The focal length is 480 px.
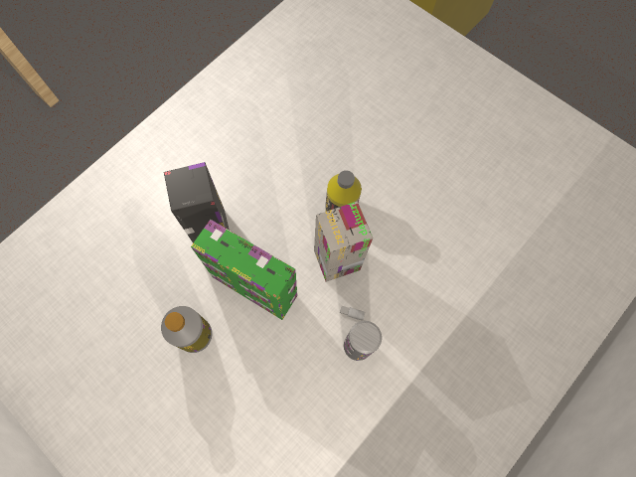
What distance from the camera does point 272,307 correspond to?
84.8 cm

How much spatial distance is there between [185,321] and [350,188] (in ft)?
1.219

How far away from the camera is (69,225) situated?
97.9 centimetres

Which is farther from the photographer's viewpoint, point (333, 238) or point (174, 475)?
point (174, 475)

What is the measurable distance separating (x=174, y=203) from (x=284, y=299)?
0.243 m

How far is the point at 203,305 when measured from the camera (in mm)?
932

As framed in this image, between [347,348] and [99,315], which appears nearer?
[347,348]

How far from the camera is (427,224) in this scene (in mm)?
999

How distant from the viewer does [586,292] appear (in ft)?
3.151

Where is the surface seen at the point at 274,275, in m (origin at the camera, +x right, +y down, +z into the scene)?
(-0.067, 0.058, 0.754)

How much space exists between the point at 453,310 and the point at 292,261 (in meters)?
0.324

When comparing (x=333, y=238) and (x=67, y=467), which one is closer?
(x=333, y=238)

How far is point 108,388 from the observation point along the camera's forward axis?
877mm

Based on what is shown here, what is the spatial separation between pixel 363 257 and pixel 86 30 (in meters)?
1.834

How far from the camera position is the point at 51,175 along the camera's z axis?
180.6cm

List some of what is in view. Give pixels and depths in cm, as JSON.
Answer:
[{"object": "can", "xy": [362, 340], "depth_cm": 78.6}, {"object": "box", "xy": [194, 199], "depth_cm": 77.7}]

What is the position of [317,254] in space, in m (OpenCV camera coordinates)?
(-0.001, 0.032, 0.939)

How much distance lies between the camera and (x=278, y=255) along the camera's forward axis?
0.969 meters
